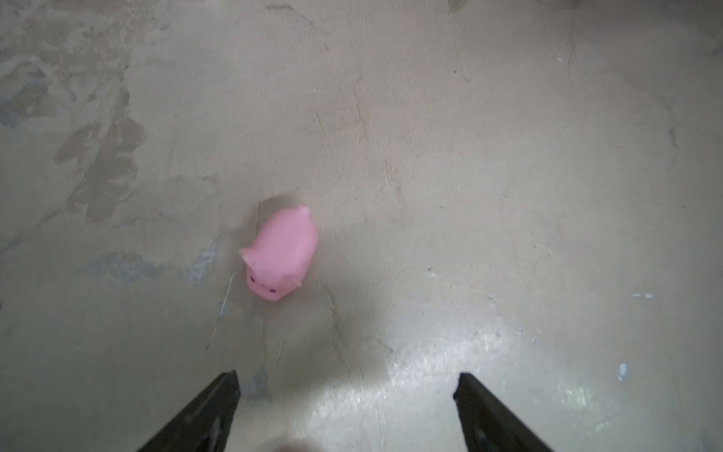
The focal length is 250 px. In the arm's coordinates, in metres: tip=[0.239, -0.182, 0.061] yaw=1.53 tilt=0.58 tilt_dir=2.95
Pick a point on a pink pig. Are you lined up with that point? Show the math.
Pink pig: pixel (277, 258)
Going straight down, the gripper lands at: (336, 323)
Error right in the picture ≈ -0.030 m
Error up in the picture ≈ 0.036 m
Picture right, in the arm's axes = (cos(yaw), sin(yaw)) = (cos(1.53), sin(1.53)) = (0.041, 0.999)
Picture up, in the arm's axes = (-sin(yaw), cos(yaw)) = (-0.999, 0.041)
Move = error right * picture right + error up * picture up = -0.030 * (0.041, 0.999) + 0.036 * (-0.999, 0.041) = (-0.037, -0.028) m
New position = tip + move = (0.239, -0.182) + (-0.037, -0.028) = (0.202, -0.210) m
Length of the move = sqrt((-0.037)^2 + (-0.028)^2) = 0.046 m
Lined up (within 0.02 m)? 0.046 >= 0.02, so no
